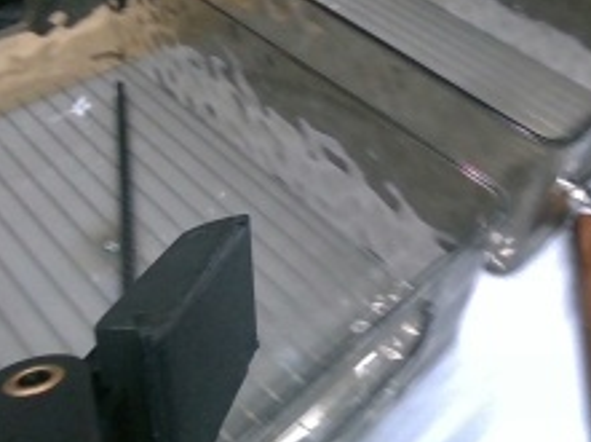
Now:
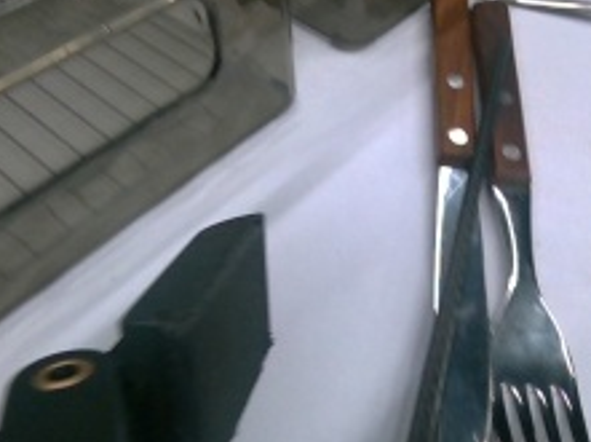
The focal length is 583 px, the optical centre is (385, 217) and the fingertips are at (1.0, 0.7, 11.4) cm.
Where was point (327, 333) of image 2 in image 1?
out of view
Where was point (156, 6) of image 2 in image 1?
[393, 337]
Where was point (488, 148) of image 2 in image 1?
out of view
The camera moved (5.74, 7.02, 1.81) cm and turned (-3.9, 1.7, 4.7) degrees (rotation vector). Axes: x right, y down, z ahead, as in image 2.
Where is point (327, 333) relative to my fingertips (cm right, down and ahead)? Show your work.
Match in image 1: out of view, so can't triangulate
Depth ≈ 16.0 cm
Right of the camera = (x - centre x) * depth / focal length = (327 - 385) * 16.0 / 583 = -1.6 cm
Down from the camera = (y - centre y) * depth / focal length = (333 - 217) * 16.0 / 583 = 3.2 cm
From the fingertips = (right, down, depth) - fingertips = (-1.6, 3.2, 16.0) - (1.0, 0.7, 11.4) = (-2.6, 2.5, 4.6) cm
Would closing now pinch that exact spot? no
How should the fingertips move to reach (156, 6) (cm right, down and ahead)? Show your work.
Match in image 1: (393, 337)
Lens distortion: small
Corrected for the turn = (393, 337) rotated by (3.9, -1.7, -4.7) degrees = (384, 296)
Disparity in y = 296 - 6 = 290 px
Pixels from centre = 296 - 217 = 79 px
Depth = (focal length * move down - pixels from centre * move ahead) / disparity = (583 * 7.02 - 79 * 1.81) / 290 = (4092.66 - 142.99) / 290 = 3949.67 / 290 = 13.6 cm
Right of the camera = (x - centre x) * depth / focal length = (156 - 385) * 13.6 / 583 = -5.3 cm
Down from the camera = (y - centre y) * depth / focal length = (6 - 217) * 13.6 / 583 = -4.9 cm
From the fingertips = (right, down, depth) - fingertips = (-5.3, -4.9, 13.6) - (1.0, 0.7, 11.4) = (-6.3, -5.6, 2.2) cm
Would closing now pinch that exact spot? no
